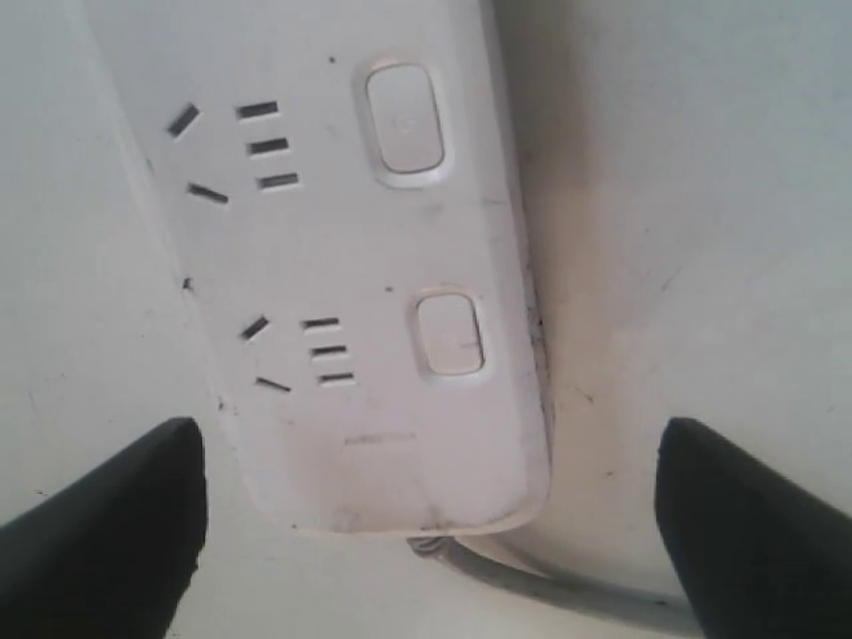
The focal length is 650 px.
What forward distance along the tool axis separates the fingertips from the power strip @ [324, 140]?
=> 1.6 cm.
Need to align with the power strip: what's my horizontal and vertical correction?
=> Left by 1.9 cm, up by 5.6 cm.
